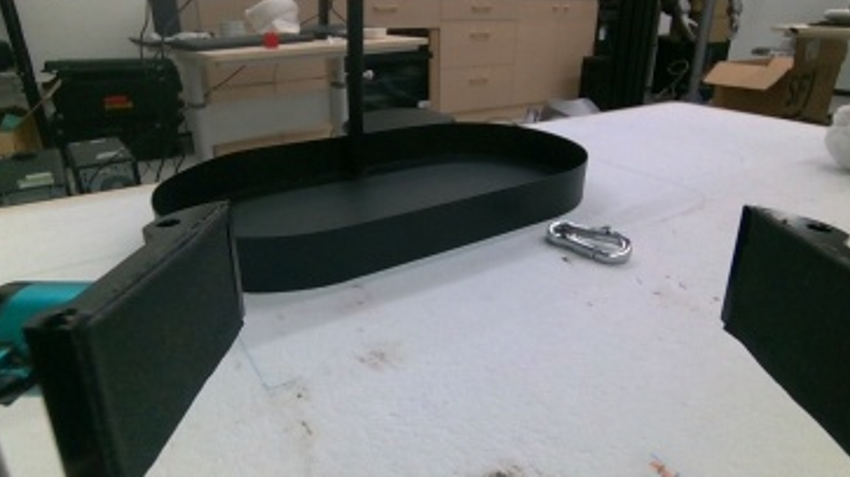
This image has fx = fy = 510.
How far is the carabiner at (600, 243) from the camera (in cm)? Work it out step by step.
Actual span ≈ 4.5 cm
Endpoints: (549, 233), (630, 250)
Span in the image = √((630 − 549)² + (250 − 233)²) = 83 px
Depth = focal length × actual span ÷ span in the image = 510 × 4.5 ÷ 83 = 27.7 cm
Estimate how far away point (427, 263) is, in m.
0.276
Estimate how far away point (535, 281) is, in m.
0.258
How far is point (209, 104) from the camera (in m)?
1.722
